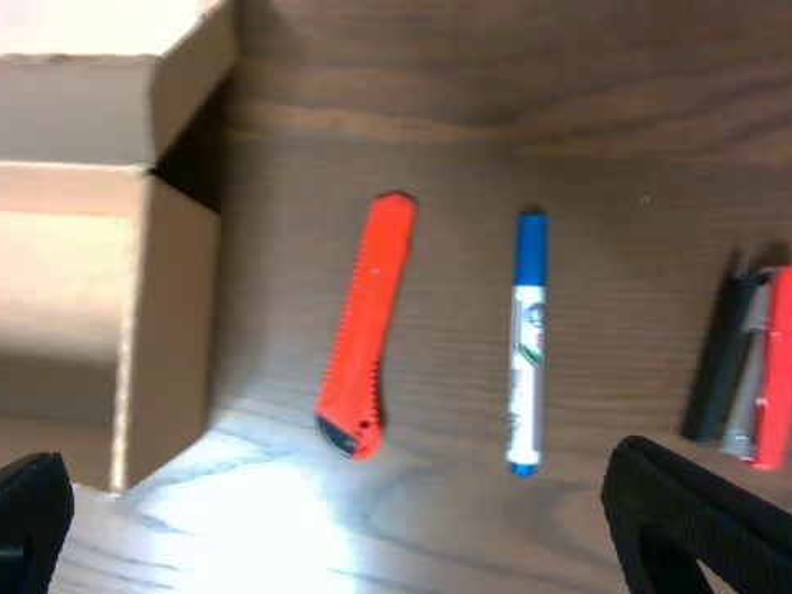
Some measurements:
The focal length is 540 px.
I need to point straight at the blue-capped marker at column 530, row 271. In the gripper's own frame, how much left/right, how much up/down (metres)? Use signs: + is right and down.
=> (0.110, 0.036)
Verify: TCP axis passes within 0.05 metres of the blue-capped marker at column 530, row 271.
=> No
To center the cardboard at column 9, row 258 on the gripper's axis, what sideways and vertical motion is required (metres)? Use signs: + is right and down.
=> (-0.198, 0.047)
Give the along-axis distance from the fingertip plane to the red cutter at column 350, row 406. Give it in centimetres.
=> 16.8
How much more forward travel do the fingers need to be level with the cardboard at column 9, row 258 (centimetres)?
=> 24.0
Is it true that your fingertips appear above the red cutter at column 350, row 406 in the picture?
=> No
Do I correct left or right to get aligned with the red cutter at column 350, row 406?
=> right
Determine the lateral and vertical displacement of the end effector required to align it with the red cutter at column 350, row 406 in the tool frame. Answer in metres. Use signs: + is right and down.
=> (0.014, 0.105)
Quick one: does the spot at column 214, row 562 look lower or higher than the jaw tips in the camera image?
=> Lower
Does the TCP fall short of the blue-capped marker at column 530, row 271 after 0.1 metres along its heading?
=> Yes
